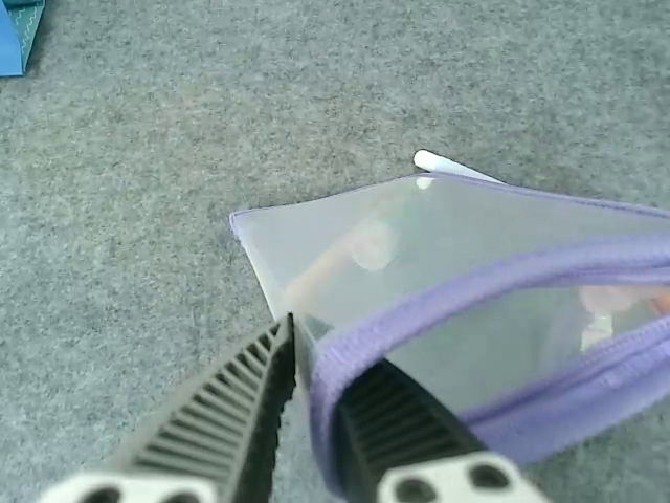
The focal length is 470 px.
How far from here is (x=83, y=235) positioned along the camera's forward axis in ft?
1.03

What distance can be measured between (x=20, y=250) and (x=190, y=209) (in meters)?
0.12

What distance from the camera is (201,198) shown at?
0.32 m

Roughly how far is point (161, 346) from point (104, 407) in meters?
0.05

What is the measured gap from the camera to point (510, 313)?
0.26 m

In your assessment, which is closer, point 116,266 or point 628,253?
point 628,253

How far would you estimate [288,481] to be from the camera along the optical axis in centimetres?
26.0

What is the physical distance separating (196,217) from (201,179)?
1.08 inches

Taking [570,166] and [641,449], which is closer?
[641,449]

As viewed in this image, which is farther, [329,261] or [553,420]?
[329,261]

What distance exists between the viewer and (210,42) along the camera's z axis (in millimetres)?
354

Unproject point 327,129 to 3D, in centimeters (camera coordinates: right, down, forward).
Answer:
(-0.4, -8.4, 32.5)

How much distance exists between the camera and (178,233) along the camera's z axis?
310 mm

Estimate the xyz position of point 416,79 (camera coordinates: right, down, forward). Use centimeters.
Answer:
(5.8, -12.1, 33.3)

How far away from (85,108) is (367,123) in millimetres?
205

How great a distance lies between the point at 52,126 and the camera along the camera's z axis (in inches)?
13.45

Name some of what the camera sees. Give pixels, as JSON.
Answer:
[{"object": "clear pouch", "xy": [450, 272]}]

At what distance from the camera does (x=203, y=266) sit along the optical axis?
0.30 meters
